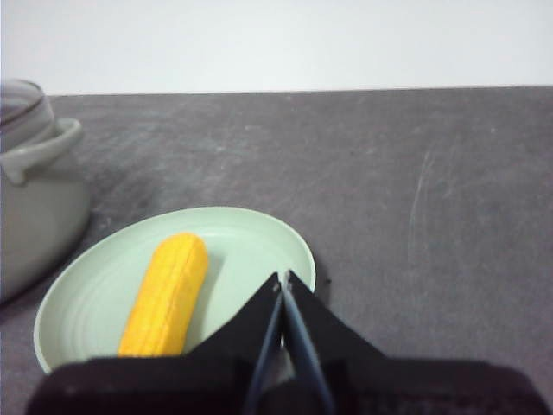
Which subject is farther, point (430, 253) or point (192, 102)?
point (192, 102)

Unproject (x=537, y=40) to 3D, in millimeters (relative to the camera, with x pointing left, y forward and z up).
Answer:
(-420, 645, 276)

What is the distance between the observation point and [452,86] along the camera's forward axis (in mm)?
714

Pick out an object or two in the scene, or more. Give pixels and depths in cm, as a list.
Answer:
- yellow corn (167, 295): 26.1 cm
- pale green plate (251, 238): 35.5 cm
- sage-green steamer (29, 207): 29.9 cm

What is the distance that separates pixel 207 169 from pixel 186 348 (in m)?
0.282

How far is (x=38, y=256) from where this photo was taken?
0.313 meters

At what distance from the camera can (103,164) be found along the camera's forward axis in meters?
0.546

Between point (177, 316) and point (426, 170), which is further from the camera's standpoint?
point (426, 170)

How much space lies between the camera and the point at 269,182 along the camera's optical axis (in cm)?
46.3

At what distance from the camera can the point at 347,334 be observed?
0.090 m

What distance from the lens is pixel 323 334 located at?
8.9 centimetres

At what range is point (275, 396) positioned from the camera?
106 millimetres

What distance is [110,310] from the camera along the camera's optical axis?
0.984ft

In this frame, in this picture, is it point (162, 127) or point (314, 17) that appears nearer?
point (162, 127)

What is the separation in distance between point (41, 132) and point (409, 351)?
32.1cm

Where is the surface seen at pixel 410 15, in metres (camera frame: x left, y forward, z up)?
(-0.217, 0.669, 0.325)

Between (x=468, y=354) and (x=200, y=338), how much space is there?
0.583 ft

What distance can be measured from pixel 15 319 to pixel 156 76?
0.637 meters
